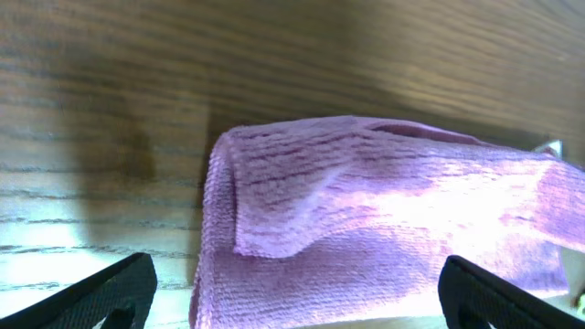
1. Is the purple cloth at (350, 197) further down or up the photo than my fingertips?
up
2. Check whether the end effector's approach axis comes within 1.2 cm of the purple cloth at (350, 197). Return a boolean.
false
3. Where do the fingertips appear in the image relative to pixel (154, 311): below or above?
above
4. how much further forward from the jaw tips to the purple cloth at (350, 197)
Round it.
4 cm
